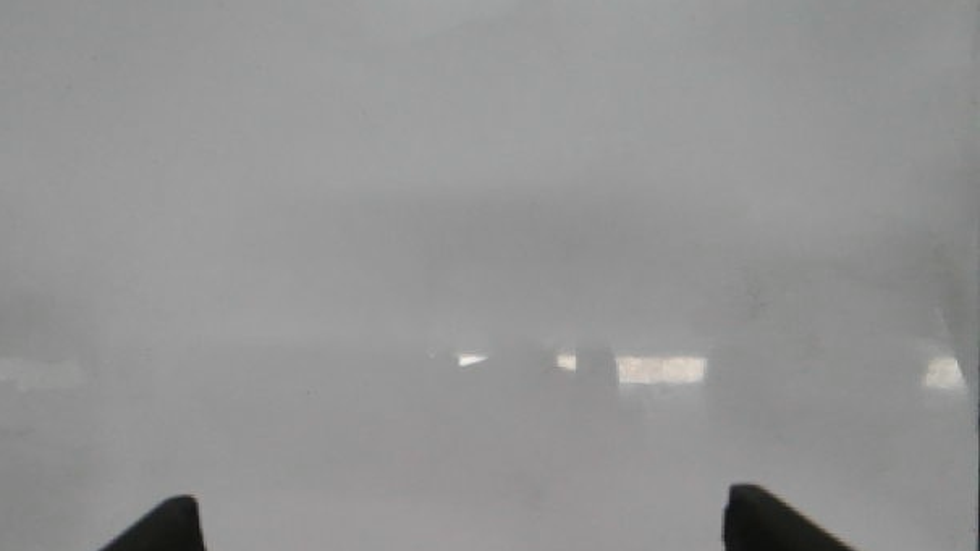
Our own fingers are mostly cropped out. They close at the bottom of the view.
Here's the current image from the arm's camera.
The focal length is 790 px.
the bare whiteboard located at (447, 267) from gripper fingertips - 17.7 cm.
